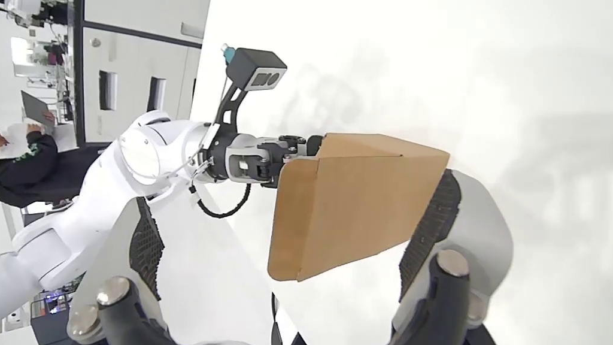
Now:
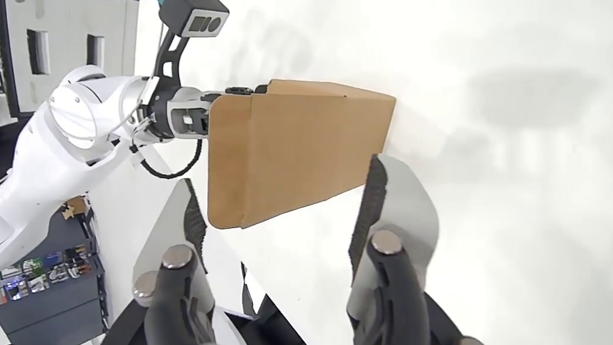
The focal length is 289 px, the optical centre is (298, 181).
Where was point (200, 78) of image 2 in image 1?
[253, 124]
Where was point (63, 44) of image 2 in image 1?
[130, 84]
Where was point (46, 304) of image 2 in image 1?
hidden
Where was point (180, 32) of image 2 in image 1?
[243, 87]
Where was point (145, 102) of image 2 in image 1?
[206, 146]
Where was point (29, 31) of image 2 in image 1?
[101, 72]
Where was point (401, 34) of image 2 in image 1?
[454, 93]
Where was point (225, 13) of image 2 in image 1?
[284, 69]
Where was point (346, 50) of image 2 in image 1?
[396, 105]
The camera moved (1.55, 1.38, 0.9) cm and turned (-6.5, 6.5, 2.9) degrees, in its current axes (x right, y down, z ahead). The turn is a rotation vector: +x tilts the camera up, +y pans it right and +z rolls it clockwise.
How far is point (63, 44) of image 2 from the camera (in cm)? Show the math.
In image 1: (130, 84)
Lens distortion: too large to triangulate
Estimated depth ≈ 77.0 cm
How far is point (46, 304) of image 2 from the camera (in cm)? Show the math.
In image 1: hidden, so can't triangulate
Estimated depth ≈ 394.9 cm
